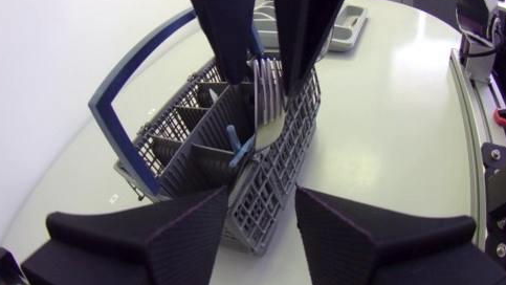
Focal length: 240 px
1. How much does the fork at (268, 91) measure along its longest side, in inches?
2.2 inches.
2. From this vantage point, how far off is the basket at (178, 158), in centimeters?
20.7 centimeters.
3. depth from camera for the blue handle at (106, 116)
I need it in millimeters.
133 millimeters.
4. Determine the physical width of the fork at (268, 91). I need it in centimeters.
1.9 centimeters.
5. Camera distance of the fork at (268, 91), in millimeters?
150 millimeters.
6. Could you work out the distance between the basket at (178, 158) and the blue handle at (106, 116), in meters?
0.086 meters.
